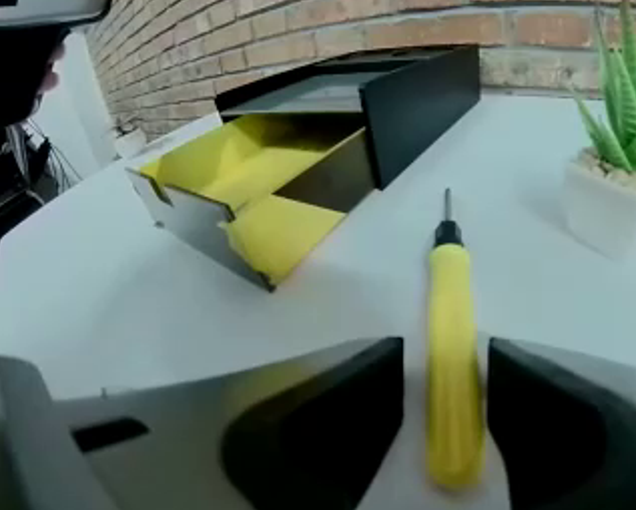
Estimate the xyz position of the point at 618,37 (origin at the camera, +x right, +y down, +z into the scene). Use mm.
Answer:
(329, -251, 170)

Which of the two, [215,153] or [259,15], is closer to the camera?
[215,153]

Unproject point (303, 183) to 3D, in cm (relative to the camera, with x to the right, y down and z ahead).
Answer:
(-0.9, -3.8, 16.7)

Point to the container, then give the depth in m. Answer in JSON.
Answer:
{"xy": [237, 175], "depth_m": 0.310}

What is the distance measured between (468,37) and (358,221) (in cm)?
33.7

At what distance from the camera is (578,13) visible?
189mm

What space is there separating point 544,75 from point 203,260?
0.430m

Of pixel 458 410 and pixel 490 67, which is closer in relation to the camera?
pixel 458 410

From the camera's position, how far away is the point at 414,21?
0.345 meters

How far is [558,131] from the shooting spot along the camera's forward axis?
207 millimetres

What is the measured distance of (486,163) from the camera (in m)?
0.202

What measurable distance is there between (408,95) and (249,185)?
16.0 cm

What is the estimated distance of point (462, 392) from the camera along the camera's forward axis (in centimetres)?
9.7

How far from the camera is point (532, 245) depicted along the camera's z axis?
0.130 meters

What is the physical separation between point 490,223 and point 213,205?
14.6 centimetres

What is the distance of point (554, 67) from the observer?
9.90 inches

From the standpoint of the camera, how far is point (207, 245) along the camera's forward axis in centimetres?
20.1

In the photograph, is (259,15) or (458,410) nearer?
(458,410)

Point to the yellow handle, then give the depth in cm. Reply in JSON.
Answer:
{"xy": [452, 356], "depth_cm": 10.3}
